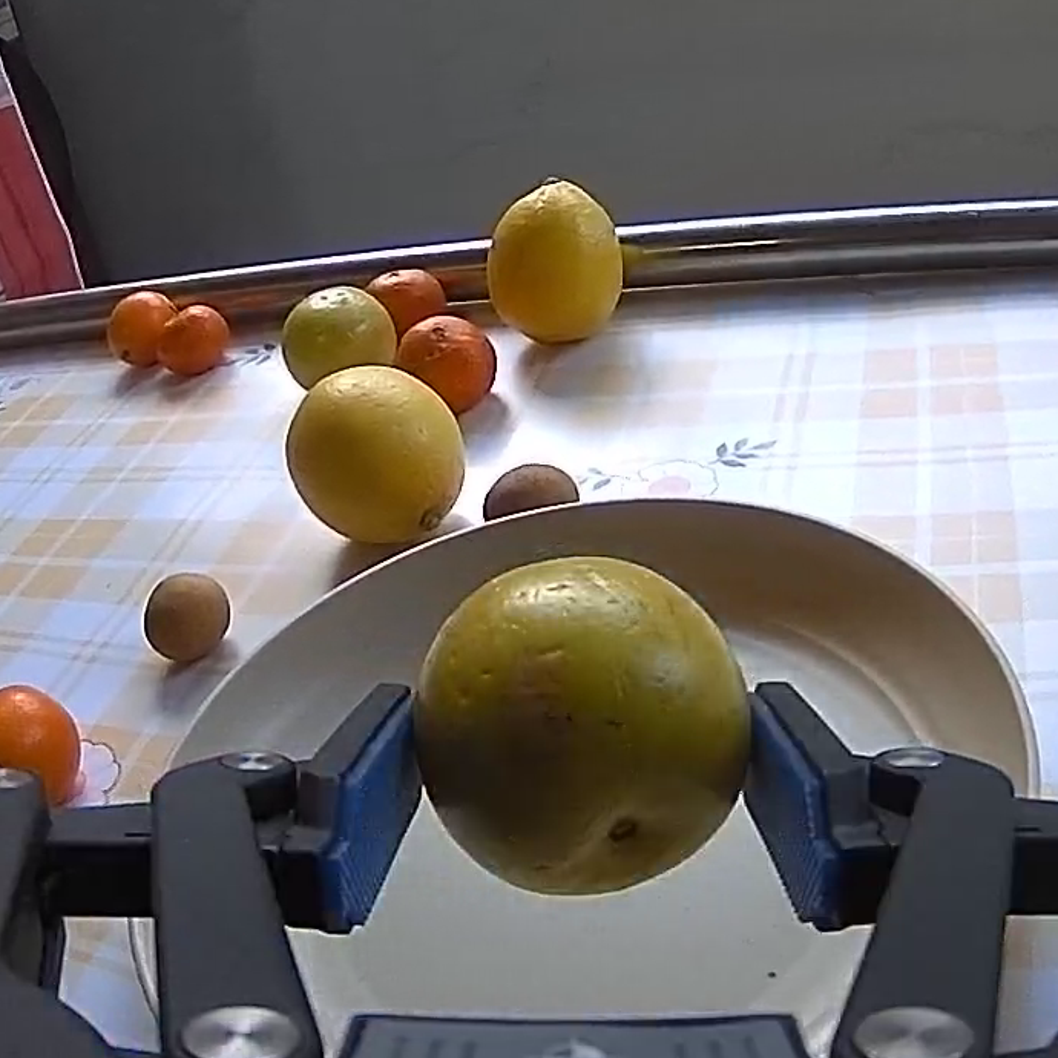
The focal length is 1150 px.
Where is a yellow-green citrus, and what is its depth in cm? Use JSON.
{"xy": [583, 718], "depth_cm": 11.6}
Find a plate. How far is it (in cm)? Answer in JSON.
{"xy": [951, 657], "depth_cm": 24.6}
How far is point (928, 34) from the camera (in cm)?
133.1
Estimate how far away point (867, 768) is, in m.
0.103
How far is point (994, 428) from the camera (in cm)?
35.6
